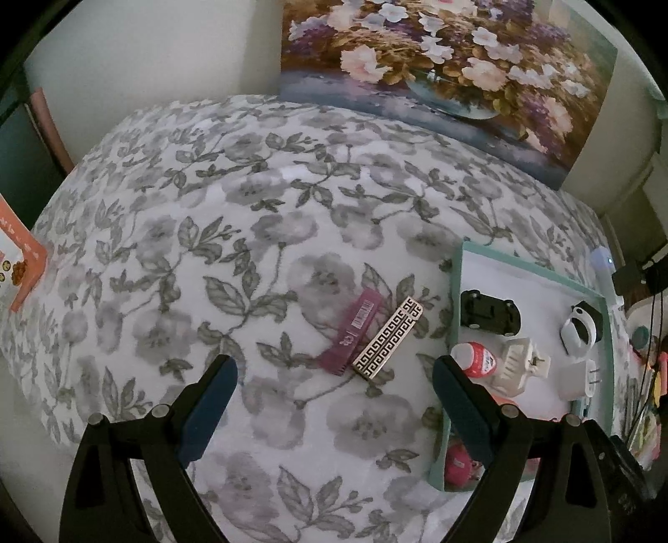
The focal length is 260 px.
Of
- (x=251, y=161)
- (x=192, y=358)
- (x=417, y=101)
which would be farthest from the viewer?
(x=417, y=101)

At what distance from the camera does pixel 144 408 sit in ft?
0.565

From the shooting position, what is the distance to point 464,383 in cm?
8.5

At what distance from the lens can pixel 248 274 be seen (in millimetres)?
237

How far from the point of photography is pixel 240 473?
16.0 cm

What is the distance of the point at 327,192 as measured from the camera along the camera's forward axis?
28.6 cm

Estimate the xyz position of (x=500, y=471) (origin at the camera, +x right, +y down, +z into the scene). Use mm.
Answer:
(44, 49, 43)

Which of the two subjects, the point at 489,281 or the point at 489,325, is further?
the point at 489,281

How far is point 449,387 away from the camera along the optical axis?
0.302 ft

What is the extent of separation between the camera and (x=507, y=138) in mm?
326

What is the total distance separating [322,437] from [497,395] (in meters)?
0.168

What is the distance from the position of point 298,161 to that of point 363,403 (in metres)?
0.292

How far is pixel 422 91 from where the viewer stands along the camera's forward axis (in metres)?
0.320

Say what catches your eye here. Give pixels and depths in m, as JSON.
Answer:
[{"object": "red-and-white bottle", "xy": [474, 359], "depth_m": 0.159}, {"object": "flat maroon comb-like bar", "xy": [353, 331], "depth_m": 0.209}, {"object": "black toy car", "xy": [491, 311], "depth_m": 0.207}, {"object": "grey floral tablecloth", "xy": [250, 233], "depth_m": 0.257}]

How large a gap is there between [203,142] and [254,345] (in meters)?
0.345

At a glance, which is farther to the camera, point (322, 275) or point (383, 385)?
point (322, 275)

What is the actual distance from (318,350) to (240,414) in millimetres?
87

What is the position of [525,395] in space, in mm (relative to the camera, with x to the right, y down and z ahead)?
(199, 113, 193)
